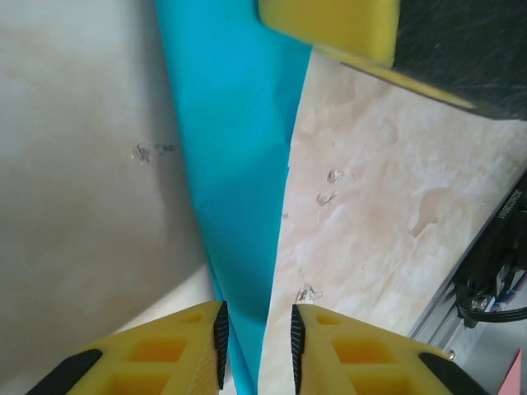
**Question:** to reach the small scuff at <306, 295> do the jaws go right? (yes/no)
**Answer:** yes

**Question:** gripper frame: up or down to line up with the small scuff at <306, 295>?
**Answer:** You'd move down.

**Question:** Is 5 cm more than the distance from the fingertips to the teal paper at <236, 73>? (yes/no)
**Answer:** no

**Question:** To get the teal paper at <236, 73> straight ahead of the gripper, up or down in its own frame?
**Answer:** You'd move up.

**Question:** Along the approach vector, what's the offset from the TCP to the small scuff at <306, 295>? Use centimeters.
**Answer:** Close to 4.5 cm.

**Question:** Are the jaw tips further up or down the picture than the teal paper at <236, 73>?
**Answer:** The jaw tips are further down in the picture.

